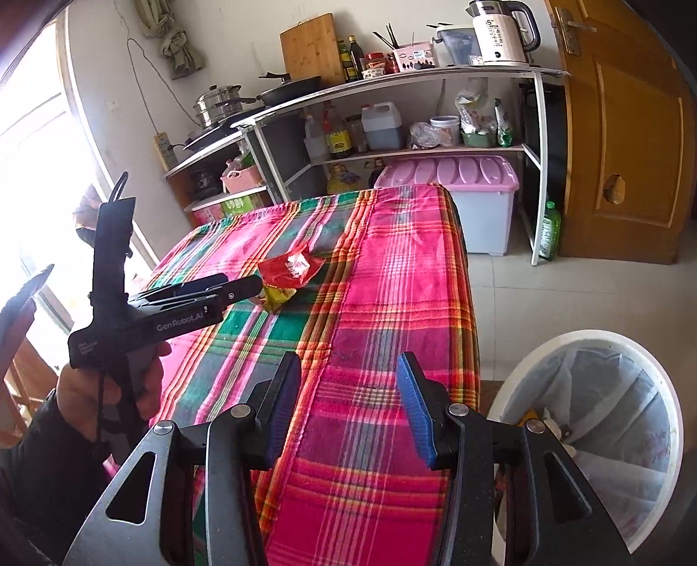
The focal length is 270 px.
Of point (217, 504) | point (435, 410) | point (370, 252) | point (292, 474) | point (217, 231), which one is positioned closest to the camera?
point (217, 504)

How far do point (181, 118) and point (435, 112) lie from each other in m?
1.413

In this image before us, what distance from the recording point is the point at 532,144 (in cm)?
73.7

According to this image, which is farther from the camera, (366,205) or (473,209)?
(473,209)

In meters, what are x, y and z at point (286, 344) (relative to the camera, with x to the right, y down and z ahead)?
(-0.054, 0.046, 0.234)

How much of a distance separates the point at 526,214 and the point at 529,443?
4.102ft

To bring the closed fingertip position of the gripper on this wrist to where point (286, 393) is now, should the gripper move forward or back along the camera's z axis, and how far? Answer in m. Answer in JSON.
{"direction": "back", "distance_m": 0.037}

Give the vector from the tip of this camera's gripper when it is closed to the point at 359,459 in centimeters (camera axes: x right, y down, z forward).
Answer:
(0.7, 6.7, 1.5)

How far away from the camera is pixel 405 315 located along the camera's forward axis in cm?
22.2

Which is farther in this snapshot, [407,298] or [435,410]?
[407,298]

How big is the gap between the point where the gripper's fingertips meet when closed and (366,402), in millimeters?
60

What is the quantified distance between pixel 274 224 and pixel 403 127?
938 mm

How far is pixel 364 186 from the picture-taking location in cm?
124.8

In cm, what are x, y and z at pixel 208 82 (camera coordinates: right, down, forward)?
(-84.1, -128.2, 108.4)

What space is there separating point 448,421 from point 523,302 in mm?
904

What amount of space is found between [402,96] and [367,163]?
372 millimetres

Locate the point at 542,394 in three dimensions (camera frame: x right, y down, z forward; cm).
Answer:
(22.6, 11.7, 23.3)

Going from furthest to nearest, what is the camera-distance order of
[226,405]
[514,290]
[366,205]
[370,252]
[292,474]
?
[514,290], [366,205], [370,252], [226,405], [292,474]

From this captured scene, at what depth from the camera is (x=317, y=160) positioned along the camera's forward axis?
116.4cm

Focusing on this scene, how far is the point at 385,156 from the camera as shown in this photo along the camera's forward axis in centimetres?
111.0

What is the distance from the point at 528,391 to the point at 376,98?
1235 millimetres

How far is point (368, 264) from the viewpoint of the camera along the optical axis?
0.932 ft

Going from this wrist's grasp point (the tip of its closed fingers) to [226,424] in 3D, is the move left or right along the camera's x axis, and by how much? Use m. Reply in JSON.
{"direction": "left", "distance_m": 0.037}

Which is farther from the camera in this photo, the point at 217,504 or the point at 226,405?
the point at 226,405

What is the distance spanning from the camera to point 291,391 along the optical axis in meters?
0.098

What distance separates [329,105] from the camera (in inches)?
38.37

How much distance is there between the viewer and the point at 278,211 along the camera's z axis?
1.576 ft
